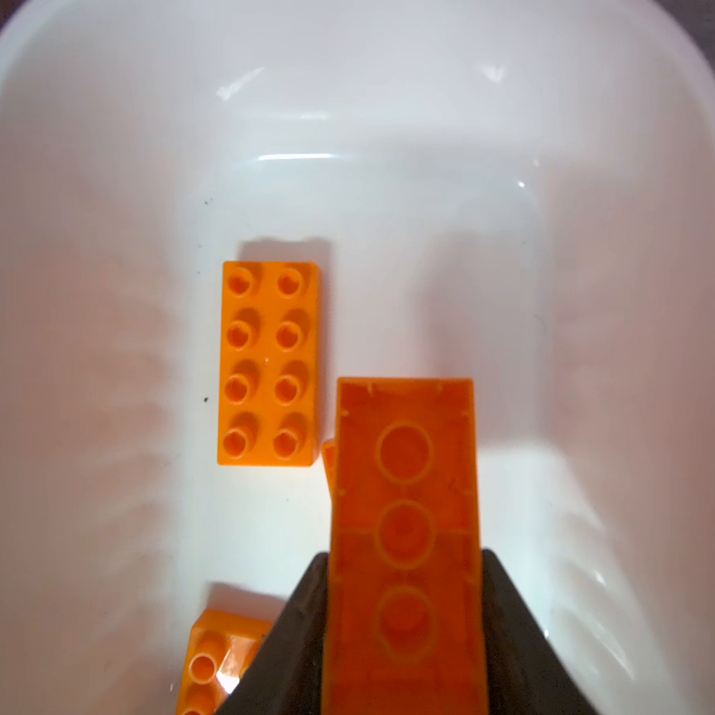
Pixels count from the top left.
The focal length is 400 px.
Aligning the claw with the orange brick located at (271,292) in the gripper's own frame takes 40 mm left and 43 mm up.
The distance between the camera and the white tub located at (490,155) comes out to 137 mm.
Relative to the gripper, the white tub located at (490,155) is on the right.
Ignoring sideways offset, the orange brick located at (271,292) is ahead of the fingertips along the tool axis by 65 mm.
